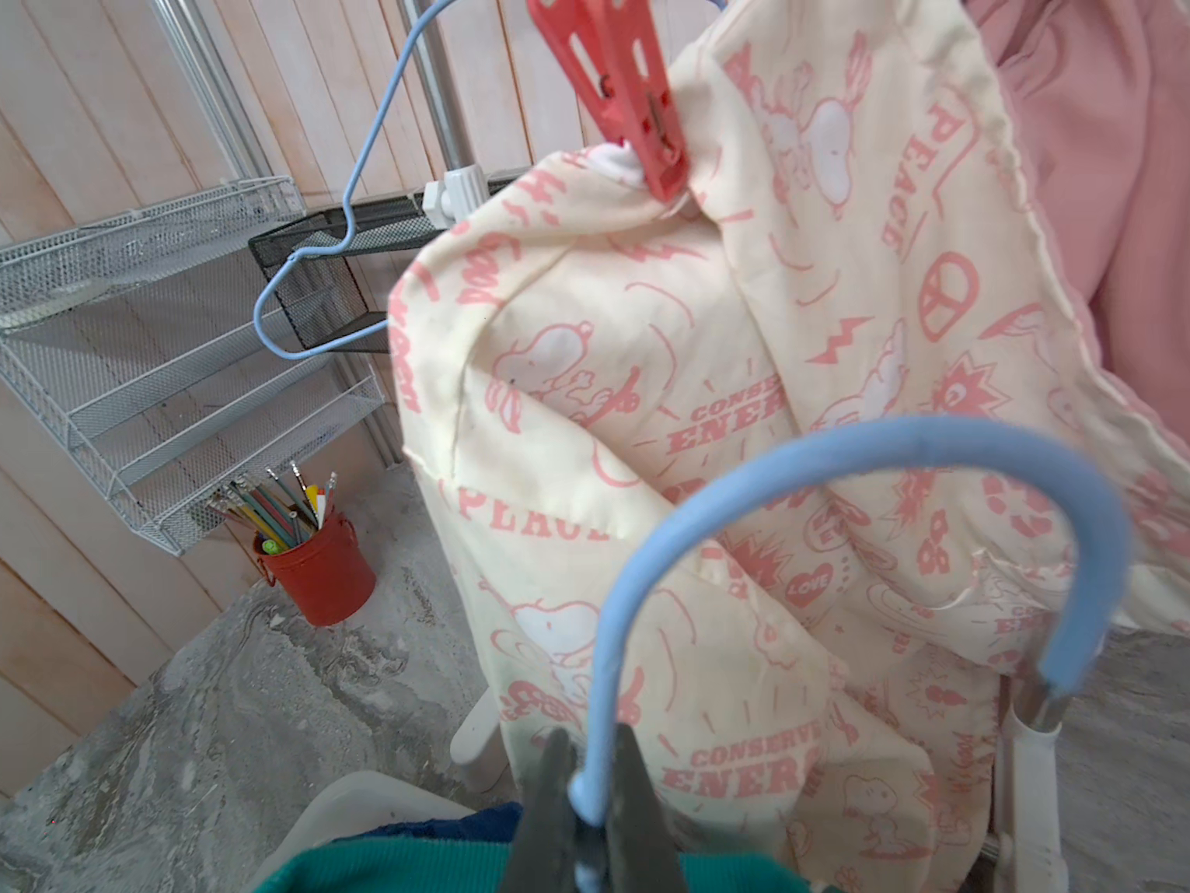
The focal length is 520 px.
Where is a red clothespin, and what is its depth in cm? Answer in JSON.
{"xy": [601, 33], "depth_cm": 11.2}
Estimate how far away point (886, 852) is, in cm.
30.9
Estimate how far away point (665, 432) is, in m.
0.18
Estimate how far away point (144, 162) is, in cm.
62.3
